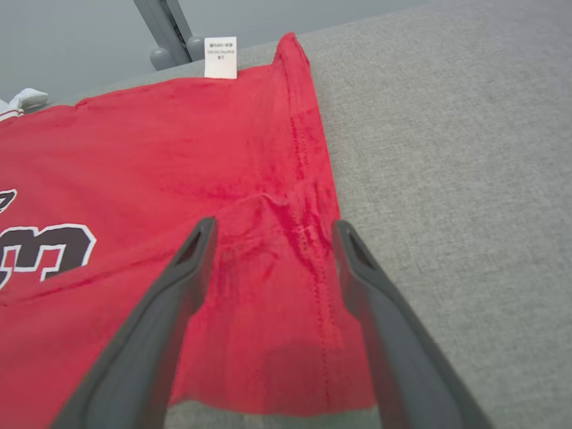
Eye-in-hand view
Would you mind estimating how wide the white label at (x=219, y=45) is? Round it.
~1 in
